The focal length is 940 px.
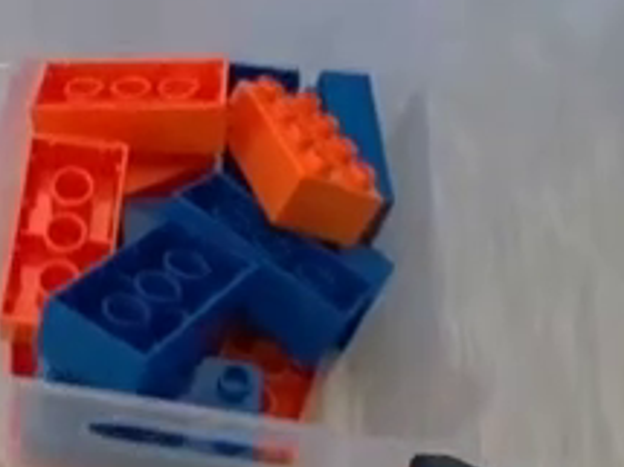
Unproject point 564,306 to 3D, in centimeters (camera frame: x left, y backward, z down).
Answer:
(-9.1, -38.4, 2.9)

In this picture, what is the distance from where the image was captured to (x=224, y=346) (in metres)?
0.288

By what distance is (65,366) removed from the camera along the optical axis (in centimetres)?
23.5

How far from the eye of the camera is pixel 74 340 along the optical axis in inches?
9.14

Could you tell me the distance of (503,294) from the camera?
38.0cm

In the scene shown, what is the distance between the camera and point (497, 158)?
42.5 centimetres

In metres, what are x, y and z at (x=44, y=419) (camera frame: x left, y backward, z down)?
(0.069, -0.235, 0.048)

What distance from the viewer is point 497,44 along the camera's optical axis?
0.471 metres

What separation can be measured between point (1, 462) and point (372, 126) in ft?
0.590

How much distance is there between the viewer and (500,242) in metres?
0.396

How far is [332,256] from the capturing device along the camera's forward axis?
301mm

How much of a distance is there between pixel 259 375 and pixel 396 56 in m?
0.220

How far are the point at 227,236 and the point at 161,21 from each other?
18.4cm

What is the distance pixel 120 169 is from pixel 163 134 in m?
0.023

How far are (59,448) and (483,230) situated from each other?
8.14 inches

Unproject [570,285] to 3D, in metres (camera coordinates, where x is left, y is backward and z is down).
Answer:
(-0.094, -0.391, 0.021)

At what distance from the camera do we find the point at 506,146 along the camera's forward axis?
1.411ft

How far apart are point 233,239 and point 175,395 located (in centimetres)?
5.0
